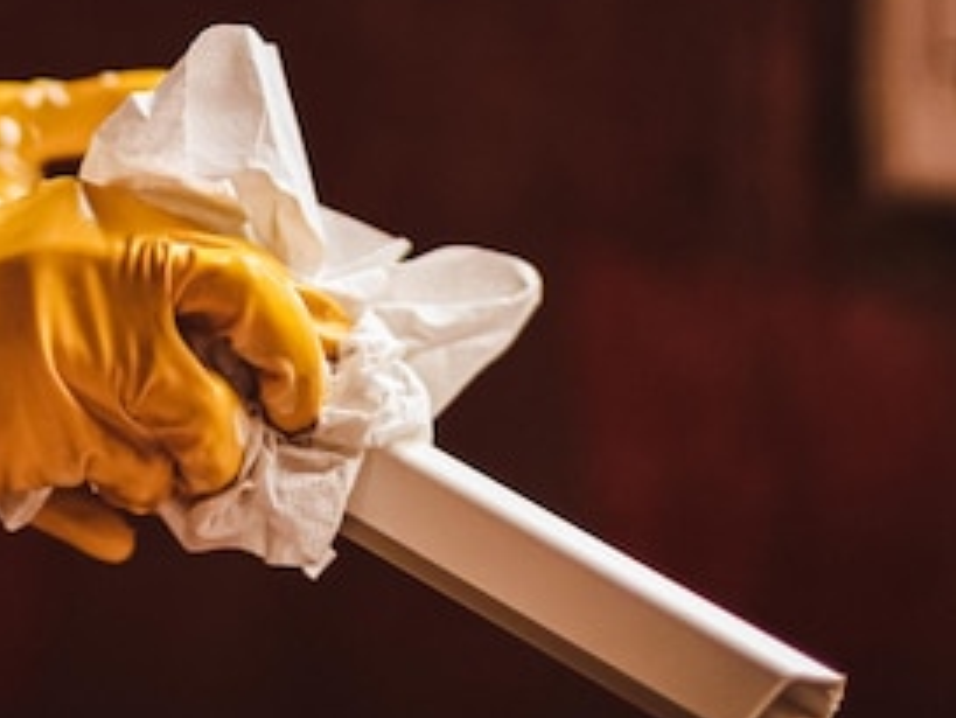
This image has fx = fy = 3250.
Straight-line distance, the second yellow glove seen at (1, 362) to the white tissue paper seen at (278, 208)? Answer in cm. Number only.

10.8

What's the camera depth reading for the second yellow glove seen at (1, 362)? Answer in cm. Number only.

99.1

